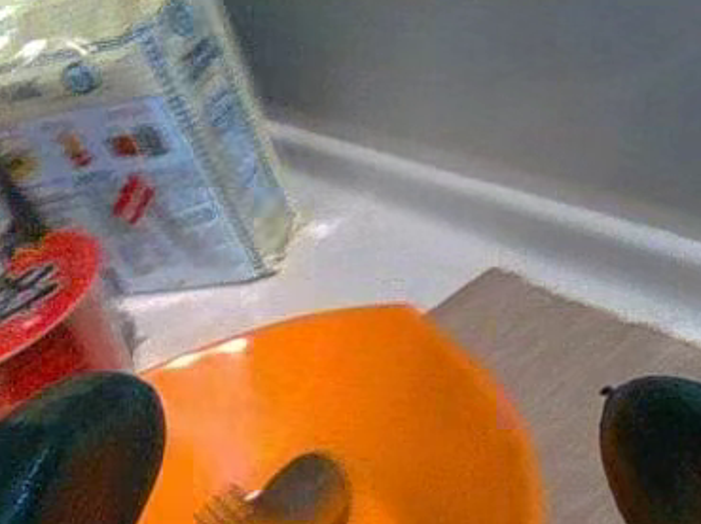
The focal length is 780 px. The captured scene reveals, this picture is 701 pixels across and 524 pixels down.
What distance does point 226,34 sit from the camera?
453mm

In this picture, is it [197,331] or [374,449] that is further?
[197,331]

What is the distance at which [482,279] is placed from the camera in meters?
0.435

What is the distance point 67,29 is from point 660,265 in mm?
322

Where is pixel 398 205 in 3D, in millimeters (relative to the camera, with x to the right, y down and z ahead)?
(32, -36, 515)

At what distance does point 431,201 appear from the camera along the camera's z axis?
0.493m

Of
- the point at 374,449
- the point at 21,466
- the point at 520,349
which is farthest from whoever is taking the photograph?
the point at 520,349

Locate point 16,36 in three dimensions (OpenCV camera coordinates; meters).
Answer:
(-0.180, -0.121, 0.418)

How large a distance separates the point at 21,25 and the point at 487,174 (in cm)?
27.1

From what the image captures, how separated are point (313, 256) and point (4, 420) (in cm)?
43.1

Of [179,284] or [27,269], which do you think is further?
[179,284]

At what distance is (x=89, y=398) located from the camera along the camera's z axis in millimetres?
85

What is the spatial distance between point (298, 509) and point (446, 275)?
18.7 centimetres

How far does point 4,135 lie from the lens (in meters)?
0.438

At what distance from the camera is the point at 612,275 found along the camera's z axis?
396mm

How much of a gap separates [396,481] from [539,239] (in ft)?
0.603

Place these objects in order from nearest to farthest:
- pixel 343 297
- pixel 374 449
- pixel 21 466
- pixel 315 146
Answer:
pixel 21 466
pixel 374 449
pixel 343 297
pixel 315 146

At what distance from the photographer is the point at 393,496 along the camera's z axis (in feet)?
0.990

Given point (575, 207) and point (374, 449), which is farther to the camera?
point (575, 207)

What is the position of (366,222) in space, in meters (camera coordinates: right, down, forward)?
(0.011, -0.026, 0.521)

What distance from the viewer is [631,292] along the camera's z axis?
0.388m

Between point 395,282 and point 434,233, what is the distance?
0.158 feet

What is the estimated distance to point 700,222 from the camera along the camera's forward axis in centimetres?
35.9
